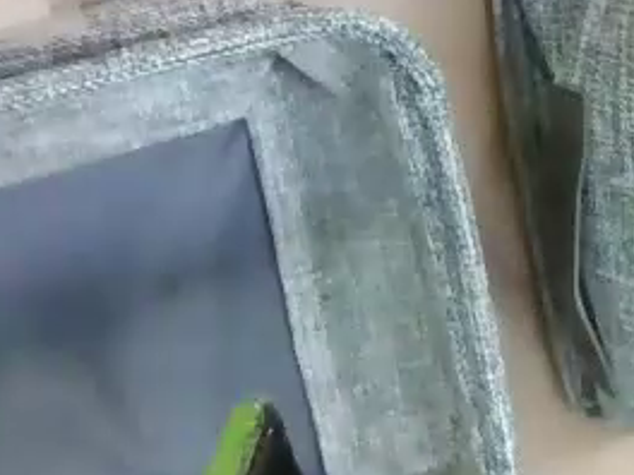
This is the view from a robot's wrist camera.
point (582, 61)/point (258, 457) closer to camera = point (258, 457)
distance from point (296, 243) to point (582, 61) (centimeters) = 11
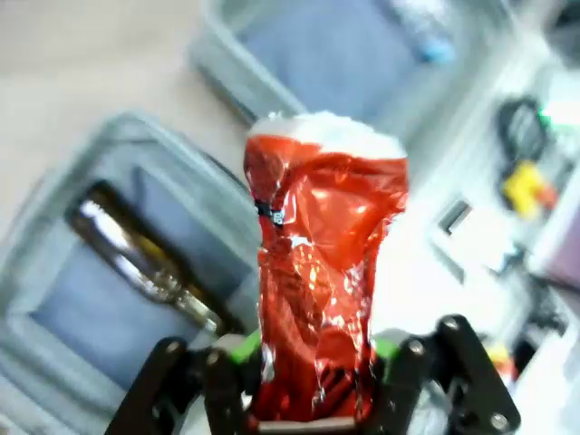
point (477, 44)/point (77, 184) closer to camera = point (77, 184)
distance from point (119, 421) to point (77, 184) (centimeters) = 24
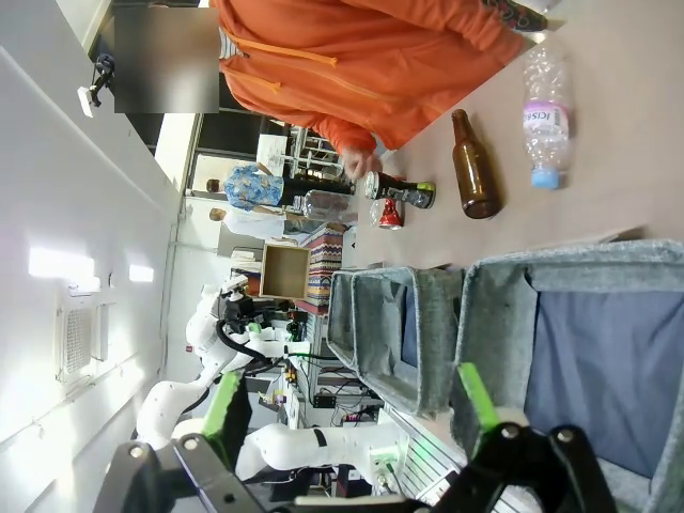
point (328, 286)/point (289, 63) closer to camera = point (289, 63)
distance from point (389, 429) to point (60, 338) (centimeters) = 256
